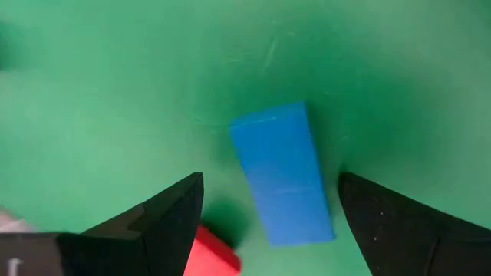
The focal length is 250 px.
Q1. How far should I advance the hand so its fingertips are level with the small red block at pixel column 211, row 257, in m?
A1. 0.005 meters

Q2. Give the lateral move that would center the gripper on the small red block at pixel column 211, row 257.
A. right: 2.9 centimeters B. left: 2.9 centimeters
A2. B. left: 2.9 centimeters

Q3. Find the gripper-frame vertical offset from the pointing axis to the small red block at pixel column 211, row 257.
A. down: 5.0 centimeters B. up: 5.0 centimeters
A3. A. down: 5.0 centimeters

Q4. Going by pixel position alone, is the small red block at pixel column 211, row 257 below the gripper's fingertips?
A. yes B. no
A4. A. yes

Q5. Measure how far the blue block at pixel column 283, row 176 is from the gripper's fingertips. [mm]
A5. 8 millimeters

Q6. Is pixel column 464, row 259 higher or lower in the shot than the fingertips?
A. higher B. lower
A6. B. lower

